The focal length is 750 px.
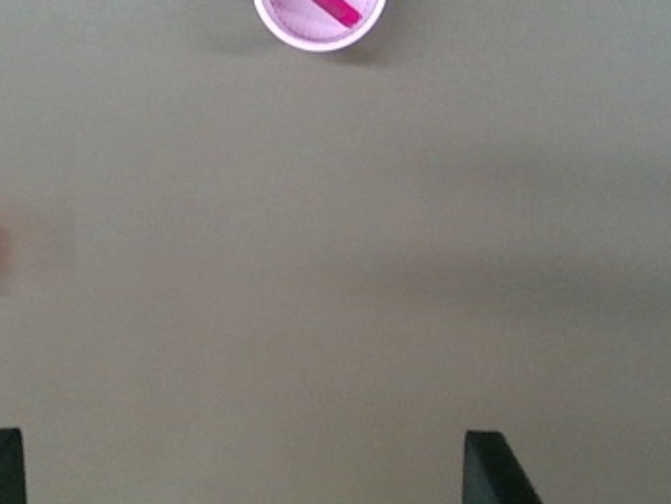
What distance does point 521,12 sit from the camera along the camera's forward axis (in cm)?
58.0

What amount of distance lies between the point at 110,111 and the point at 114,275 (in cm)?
14.1

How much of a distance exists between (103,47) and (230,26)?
105 mm

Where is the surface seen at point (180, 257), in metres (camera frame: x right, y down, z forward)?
(-0.133, 0.004, 0.634)

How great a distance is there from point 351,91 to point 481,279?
192mm

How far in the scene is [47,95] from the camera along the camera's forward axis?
59.2 centimetres

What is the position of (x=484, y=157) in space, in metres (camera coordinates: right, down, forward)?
(0.121, -0.078, 0.613)

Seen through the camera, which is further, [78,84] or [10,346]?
[10,346]

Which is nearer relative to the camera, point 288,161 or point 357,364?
point 288,161

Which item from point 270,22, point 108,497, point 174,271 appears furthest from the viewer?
point 108,497

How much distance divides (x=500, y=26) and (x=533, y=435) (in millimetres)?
357

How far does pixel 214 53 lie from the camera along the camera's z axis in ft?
1.918

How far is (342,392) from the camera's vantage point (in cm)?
67.2

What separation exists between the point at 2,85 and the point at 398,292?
1.218ft

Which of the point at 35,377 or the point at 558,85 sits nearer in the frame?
the point at 558,85

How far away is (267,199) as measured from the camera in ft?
2.035

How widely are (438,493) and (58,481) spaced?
350 millimetres

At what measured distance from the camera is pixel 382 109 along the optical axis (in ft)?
1.969

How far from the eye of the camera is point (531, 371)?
2.193 feet

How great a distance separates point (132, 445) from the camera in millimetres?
685

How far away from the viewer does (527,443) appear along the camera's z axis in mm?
688

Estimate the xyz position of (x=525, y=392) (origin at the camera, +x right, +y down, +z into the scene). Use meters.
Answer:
(0.165, 0.122, 0.674)

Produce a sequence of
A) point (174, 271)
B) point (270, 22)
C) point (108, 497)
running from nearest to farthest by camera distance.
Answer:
point (270, 22), point (174, 271), point (108, 497)
